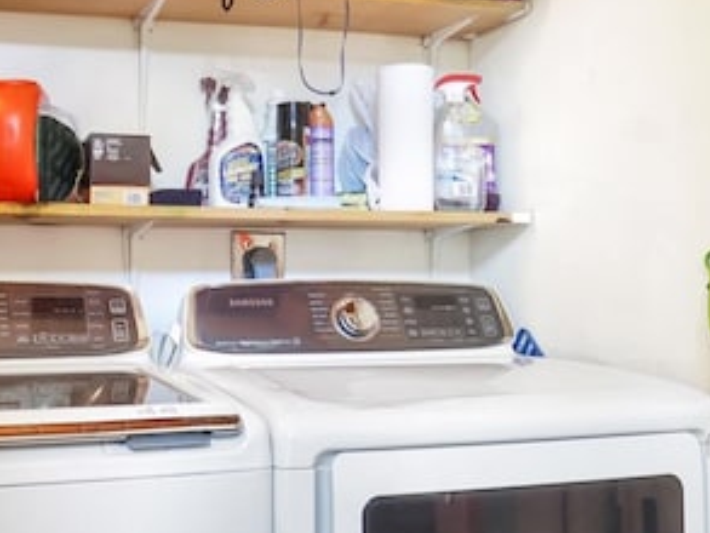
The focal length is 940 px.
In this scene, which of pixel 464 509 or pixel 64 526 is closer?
pixel 64 526

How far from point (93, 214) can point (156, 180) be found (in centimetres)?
34

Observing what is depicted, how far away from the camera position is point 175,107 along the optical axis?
6.73 ft

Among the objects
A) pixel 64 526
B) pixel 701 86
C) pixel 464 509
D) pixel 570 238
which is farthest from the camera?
pixel 570 238

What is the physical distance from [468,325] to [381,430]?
25.3 inches

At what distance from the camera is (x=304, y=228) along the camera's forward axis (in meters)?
2.15

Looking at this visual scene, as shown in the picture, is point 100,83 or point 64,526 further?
point 100,83

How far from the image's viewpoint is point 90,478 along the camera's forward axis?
104 centimetres

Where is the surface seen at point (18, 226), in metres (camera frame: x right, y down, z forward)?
(-0.71, -0.08, 1.91)

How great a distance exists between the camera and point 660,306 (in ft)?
5.50

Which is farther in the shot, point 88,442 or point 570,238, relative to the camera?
point 570,238

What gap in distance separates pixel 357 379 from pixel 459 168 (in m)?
0.70

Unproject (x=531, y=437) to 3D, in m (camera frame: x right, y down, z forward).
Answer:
(0.23, 0.22, 1.27)

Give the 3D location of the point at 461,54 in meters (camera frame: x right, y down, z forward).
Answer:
(0.25, -0.51, 2.29)

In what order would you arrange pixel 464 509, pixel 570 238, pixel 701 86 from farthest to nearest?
pixel 570 238 > pixel 701 86 > pixel 464 509

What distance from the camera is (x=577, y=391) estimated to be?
1.39 m

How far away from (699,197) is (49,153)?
1.15 meters

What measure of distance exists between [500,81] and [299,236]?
57 centimetres

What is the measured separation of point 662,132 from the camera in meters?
1.67

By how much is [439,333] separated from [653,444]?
20.0 inches

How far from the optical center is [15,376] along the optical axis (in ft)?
4.64

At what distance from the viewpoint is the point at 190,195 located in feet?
6.09

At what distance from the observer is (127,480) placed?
3.47 feet
